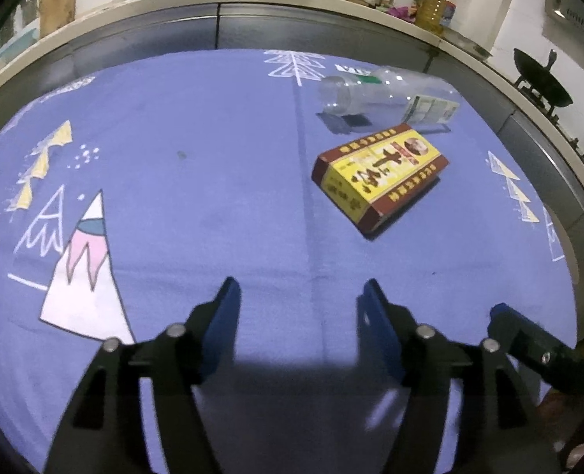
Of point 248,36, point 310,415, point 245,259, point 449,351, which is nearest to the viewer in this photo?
point 449,351

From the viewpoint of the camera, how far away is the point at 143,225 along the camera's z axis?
0.434 ft

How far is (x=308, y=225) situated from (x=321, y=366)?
0.277 feet

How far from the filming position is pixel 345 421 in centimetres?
9.4

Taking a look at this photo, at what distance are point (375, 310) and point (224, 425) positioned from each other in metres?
0.092

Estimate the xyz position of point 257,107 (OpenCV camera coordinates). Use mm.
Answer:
(-35, -128, 211)

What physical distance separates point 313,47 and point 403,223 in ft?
2.010

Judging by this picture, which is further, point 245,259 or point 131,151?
point 131,151

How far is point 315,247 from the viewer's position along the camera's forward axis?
14.4 cm

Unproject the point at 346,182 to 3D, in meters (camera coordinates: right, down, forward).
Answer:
(0.033, -0.033, 0.142)

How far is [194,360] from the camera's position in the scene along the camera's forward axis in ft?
0.228

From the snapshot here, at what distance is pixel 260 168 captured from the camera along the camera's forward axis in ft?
0.554

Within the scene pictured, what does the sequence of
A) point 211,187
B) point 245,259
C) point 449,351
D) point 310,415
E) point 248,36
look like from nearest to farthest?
point 449,351
point 310,415
point 245,259
point 211,187
point 248,36

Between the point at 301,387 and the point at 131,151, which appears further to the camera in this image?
the point at 131,151

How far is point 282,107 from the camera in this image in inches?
8.49

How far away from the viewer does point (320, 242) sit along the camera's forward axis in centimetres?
14.7

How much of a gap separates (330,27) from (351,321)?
2.298ft

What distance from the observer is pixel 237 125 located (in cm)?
19.2

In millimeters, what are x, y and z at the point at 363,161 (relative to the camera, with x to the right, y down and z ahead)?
(48, -51, 152)

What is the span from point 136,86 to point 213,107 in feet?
0.492

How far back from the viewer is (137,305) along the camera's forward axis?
109mm

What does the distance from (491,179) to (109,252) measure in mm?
407

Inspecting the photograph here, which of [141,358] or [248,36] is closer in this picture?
[141,358]
